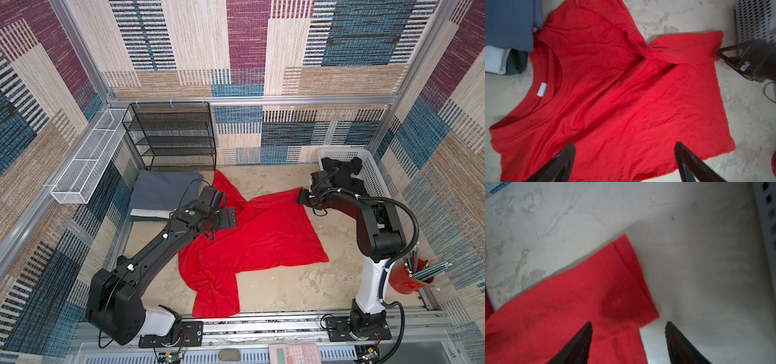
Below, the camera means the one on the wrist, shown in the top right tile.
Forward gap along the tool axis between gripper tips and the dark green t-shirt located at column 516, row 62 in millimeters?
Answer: ~134 mm
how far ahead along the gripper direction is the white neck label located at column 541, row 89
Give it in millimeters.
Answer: ~123 mm
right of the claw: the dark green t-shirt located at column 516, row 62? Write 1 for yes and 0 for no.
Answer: 0
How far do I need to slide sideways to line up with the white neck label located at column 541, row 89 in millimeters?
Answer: 167 mm to the left
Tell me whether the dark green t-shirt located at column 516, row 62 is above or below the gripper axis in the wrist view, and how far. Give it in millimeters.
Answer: 41 mm up
